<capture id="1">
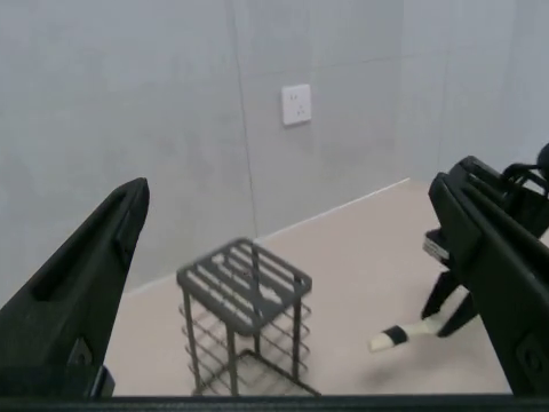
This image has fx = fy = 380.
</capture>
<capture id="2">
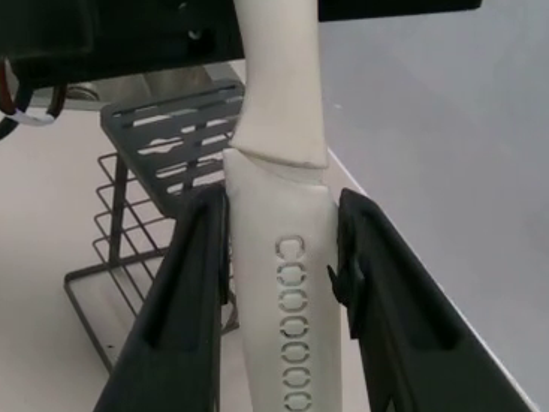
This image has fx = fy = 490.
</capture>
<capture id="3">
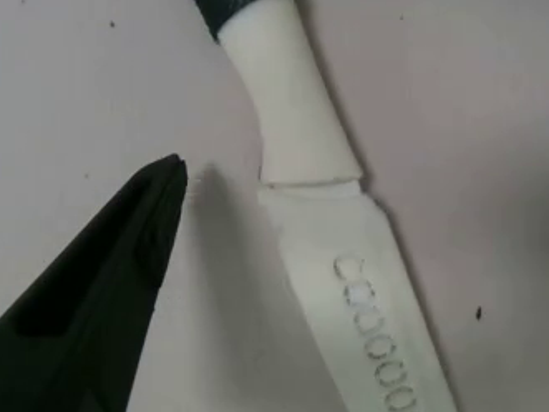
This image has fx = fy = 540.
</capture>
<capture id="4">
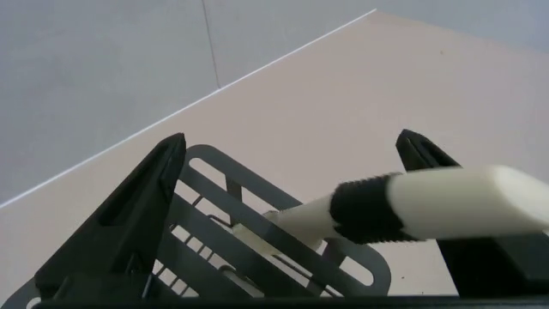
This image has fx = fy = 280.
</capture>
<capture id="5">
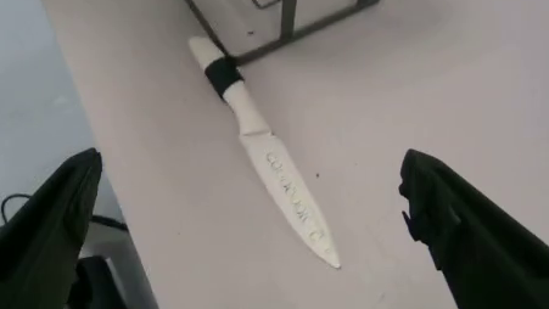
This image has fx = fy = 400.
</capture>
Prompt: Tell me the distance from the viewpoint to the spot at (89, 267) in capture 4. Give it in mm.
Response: 65

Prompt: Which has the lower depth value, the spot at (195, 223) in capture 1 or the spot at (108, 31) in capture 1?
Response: spot at (108, 31) in capture 1

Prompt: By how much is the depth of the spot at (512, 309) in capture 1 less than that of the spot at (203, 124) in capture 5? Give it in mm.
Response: 196

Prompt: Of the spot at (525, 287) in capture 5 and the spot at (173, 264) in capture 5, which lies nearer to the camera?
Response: spot at (525, 287) in capture 5

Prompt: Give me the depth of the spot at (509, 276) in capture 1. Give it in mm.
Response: 89

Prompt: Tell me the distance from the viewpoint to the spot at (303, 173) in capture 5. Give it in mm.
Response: 277

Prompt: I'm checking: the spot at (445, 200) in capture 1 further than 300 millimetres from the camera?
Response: No.

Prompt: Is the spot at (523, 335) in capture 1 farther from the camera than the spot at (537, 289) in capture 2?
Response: No.

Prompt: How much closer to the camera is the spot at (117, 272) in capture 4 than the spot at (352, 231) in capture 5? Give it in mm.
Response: 197

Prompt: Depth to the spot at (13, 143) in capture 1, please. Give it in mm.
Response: 585

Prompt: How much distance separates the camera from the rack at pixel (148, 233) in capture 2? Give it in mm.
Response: 497

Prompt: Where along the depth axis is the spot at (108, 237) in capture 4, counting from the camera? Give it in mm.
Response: 72

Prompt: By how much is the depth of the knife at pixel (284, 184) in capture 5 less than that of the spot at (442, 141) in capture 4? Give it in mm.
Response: 115

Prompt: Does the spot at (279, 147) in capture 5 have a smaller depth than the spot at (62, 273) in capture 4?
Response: No.

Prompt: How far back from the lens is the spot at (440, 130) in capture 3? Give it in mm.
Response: 124

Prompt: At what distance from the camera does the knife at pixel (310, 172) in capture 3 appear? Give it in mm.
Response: 123

